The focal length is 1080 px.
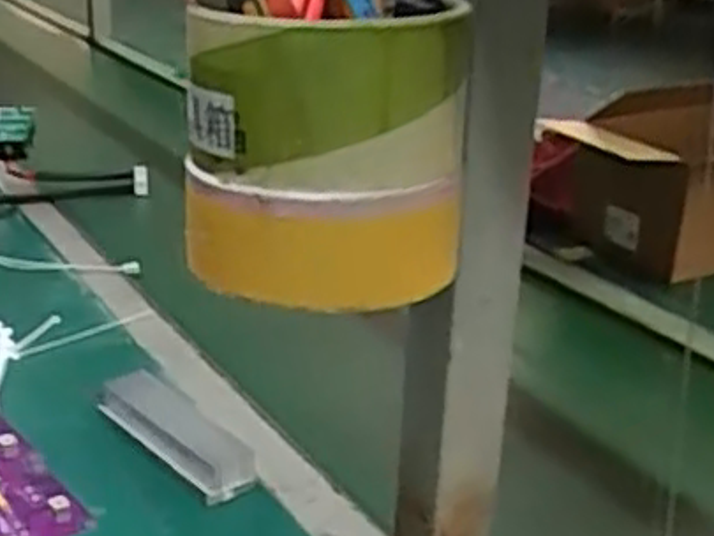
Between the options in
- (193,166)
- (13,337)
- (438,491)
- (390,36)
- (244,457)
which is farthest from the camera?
(13,337)

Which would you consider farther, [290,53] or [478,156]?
[478,156]

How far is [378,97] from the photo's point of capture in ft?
1.43

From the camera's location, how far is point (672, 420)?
3.244ft

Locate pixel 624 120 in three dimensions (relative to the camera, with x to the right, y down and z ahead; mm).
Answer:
(319, -176, 1341)

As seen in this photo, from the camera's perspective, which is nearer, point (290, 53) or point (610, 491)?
point (290, 53)

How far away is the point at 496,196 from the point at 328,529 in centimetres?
31.0

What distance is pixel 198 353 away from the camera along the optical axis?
967 mm

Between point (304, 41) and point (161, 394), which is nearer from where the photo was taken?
point (304, 41)

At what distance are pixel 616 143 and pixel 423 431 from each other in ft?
2.43

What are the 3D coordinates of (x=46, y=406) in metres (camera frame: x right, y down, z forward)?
(-0.253, 0.113, 0.865)

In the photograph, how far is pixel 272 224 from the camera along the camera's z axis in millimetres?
462

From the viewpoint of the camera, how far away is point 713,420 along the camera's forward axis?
38.34 inches

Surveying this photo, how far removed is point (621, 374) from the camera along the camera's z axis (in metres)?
1.06

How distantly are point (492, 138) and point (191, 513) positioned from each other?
37.3 centimetres

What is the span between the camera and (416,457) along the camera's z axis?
59.5 cm

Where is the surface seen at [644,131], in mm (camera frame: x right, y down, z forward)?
(347, -166, 1362)

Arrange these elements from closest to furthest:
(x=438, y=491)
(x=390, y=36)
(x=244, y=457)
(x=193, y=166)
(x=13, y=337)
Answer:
(x=390, y=36) → (x=193, y=166) → (x=438, y=491) → (x=244, y=457) → (x=13, y=337)

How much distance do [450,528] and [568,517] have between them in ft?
0.68

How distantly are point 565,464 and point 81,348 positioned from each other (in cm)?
43.4

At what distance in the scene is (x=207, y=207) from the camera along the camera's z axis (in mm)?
477

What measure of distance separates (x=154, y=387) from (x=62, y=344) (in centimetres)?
16.2

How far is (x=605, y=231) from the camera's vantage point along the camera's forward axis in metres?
1.27
